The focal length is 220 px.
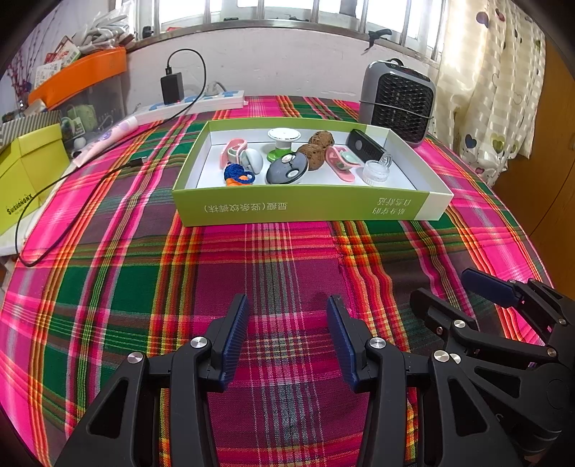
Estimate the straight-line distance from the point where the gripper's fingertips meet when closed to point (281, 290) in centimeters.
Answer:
0.8

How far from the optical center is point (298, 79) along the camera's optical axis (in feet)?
1.564

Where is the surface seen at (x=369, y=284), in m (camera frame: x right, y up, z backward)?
(0.055, -0.027, -0.139)

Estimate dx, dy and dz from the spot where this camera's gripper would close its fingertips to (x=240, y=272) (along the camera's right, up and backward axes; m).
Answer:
(-0.030, 0.017, -0.010)

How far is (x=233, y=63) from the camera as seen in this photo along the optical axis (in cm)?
41.8

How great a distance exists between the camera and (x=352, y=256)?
0.504ft

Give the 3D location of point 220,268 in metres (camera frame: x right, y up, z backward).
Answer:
(-0.044, -0.016, -0.141)

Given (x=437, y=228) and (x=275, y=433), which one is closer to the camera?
(x=275, y=433)

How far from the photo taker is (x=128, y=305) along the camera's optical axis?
116mm

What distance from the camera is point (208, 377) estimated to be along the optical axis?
0.207 ft

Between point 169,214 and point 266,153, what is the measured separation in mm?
127

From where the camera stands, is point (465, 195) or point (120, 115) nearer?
point (465, 195)

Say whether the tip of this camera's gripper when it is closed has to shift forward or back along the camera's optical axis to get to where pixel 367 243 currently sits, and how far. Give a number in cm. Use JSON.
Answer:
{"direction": "forward", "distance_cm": 3.2}

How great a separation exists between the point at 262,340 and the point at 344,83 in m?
0.657

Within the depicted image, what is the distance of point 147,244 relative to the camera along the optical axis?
0.149 metres

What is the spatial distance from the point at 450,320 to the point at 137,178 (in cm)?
31.3

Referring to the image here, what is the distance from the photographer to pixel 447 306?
0.098 meters

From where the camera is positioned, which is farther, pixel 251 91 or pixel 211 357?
pixel 251 91

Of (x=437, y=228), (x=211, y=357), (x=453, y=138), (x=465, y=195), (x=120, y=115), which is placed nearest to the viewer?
(x=211, y=357)

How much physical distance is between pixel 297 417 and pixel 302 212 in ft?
0.439

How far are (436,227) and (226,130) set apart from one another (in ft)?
0.841

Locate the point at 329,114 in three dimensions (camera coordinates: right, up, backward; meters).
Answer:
(0.081, 0.253, -0.373)

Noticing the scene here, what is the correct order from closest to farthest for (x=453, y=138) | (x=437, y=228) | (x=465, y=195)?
1. (x=437, y=228)
2. (x=465, y=195)
3. (x=453, y=138)

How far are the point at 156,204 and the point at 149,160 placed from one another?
10.8 cm

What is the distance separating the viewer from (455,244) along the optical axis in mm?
170

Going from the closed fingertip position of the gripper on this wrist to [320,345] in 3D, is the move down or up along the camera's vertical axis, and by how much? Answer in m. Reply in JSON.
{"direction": "down", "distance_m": 0.021}

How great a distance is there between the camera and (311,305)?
0.129 m
